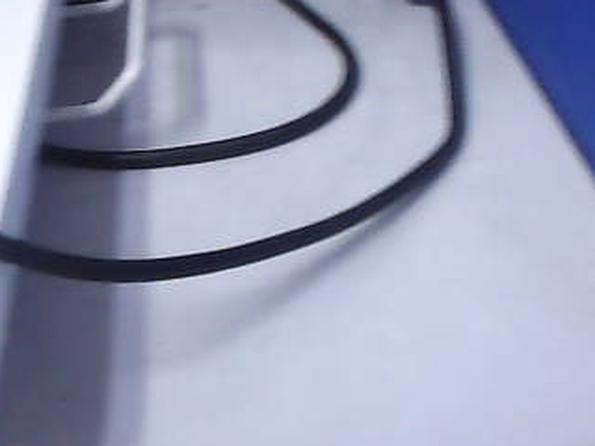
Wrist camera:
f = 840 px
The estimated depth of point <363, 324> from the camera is 0.272 metres.
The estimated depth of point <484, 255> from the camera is 0.297 metres.
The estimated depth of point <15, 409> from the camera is 0.243 metres.
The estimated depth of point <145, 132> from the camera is 0.342 metres.
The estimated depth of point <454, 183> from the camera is 0.324 metres.
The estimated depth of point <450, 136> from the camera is 0.343 metres.
